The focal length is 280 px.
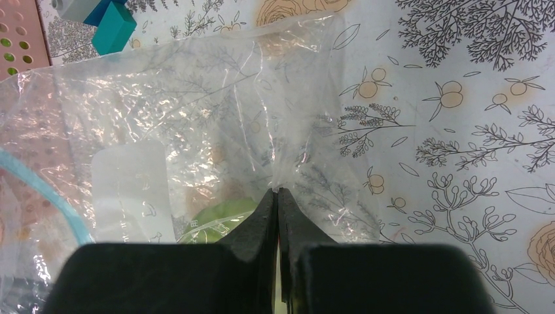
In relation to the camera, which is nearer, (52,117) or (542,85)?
(542,85)

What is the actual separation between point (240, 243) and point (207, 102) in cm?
18.2

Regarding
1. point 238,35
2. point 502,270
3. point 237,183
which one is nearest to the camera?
point 502,270

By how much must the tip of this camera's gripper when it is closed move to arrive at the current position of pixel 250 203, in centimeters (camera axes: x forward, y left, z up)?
(8.4, 2.4, -1.8)

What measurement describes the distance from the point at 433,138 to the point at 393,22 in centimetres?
7.3

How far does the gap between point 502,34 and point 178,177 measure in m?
0.25

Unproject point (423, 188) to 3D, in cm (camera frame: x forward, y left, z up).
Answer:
(17.7, -9.0, -1.8)

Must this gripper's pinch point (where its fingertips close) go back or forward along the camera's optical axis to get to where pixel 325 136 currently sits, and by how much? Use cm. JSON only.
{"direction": "forward", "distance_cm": 5.0}

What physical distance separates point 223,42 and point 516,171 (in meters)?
0.21

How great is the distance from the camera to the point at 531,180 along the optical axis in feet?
0.50

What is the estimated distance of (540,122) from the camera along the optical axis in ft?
0.48

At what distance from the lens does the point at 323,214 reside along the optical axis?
0.688ft

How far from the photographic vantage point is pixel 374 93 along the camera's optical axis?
0.588 feet

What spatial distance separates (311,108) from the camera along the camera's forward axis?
199mm

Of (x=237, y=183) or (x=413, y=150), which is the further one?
(x=237, y=183)

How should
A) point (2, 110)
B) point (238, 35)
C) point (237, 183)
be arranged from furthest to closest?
point (2, 110) > point (237, 183) > point (238, 35)

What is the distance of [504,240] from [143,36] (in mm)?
319

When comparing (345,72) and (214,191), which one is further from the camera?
(214,191)

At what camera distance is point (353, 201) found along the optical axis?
0.20 meters

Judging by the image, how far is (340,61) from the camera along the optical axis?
18.5 centimetres

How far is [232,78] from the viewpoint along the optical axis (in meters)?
0.22

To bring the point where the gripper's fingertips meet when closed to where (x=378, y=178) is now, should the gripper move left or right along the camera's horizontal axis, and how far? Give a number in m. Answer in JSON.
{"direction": "right", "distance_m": 0.066}

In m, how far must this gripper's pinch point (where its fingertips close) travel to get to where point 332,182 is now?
0.07

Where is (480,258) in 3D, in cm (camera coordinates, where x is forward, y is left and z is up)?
(17.0, -12.1, -6.0)

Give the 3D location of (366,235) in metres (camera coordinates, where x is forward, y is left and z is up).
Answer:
(0.198, -0.061, -0.053)

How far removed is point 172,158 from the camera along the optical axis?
0.864 feet

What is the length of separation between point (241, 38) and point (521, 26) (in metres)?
0.17
